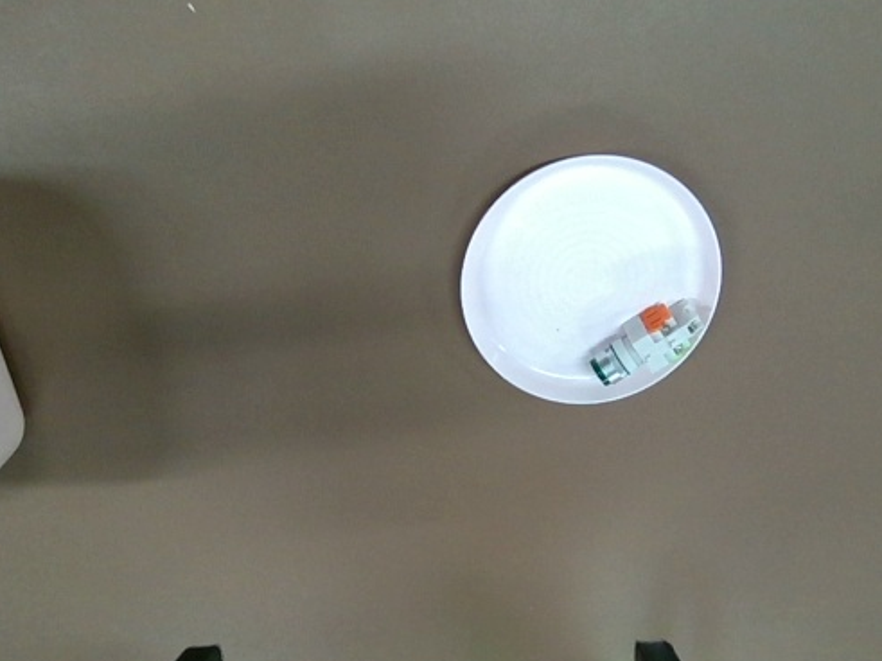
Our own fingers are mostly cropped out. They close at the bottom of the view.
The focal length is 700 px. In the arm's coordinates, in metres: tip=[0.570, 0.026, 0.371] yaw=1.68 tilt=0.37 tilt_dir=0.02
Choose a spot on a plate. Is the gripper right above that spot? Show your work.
Plate: at (599, 237)
Spot straight below the gripper: (471, 246)
Offset right in the picture ≈ 0.090 m
Offset up in the picture ≈ 0.001 m
Picture right, in the arm's axes = (cos(yaw), sin(yaw)) = (cos(1.68), sin(1.68)) = (-0.109, 0.994)
Picture up, in the arm's axes = (-sin(yaw), cos(yaw)) = (-0.994, -0.109)
Move = offset right × picture right + offset up × picture up = 0.090 × (-0.109, 0.994) + 0.001 × (-0.994, -0.109) = (-0.011, 0.089) m
New position = tip + move = (0.570, 0.026) + (-0.011, 0.089) = (0.559, 0.115) m
Distance to move = √((-0.011)² + 0.089²) = 0.090 m
Lined up (within 0.02 m)? 0.090 ≥ 0.02, so no
